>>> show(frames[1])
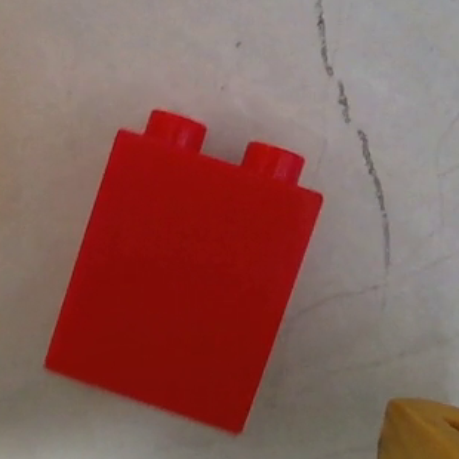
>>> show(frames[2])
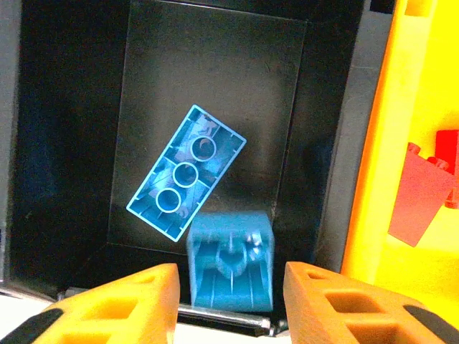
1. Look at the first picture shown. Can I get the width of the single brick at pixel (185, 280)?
32 millimeters
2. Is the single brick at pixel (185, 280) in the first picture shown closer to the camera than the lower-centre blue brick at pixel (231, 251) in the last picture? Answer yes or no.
yes
